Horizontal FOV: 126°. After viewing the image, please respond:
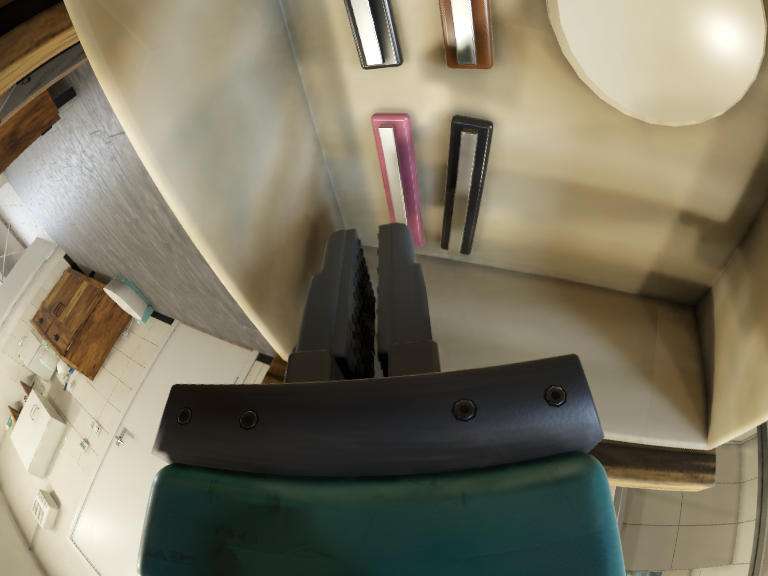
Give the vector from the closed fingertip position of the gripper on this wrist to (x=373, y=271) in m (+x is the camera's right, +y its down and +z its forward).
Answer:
(-0.003, 0.000, 0.051)

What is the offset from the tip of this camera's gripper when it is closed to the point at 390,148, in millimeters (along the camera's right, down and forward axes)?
(5, -46, -3)

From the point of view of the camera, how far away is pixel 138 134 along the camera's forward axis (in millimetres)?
68

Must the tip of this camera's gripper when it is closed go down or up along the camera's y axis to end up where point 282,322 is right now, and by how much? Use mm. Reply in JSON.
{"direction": "down", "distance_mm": 23}

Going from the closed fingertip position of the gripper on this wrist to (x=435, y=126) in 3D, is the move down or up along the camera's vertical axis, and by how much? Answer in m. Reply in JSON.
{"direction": "up", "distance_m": 0.054}

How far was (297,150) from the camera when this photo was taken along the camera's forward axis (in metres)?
0.133

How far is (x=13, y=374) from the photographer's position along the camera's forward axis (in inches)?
78.96

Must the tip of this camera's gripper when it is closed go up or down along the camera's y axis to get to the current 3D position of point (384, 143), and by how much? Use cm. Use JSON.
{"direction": "up", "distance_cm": 4.8}

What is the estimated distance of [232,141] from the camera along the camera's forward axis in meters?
0.099

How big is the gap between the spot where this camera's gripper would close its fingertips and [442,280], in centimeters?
5.2

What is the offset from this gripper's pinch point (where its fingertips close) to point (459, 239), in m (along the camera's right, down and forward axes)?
(0.037, -0.014, 0.024)

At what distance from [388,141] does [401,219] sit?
0.133 ft

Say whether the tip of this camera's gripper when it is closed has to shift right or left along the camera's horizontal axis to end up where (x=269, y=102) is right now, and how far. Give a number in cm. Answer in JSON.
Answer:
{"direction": "left", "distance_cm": 3.9}

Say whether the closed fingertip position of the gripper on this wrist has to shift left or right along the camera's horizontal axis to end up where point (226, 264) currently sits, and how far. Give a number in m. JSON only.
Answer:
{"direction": "left", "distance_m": 0.050}

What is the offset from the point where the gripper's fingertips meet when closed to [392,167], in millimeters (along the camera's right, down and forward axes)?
(6, -40, 4)

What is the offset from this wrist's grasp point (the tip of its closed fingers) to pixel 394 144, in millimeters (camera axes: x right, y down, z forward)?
(7, -47, -5)

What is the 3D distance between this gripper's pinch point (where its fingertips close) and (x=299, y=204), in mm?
45

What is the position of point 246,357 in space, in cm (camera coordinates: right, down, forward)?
(-88.7, 44.8, 210.4)
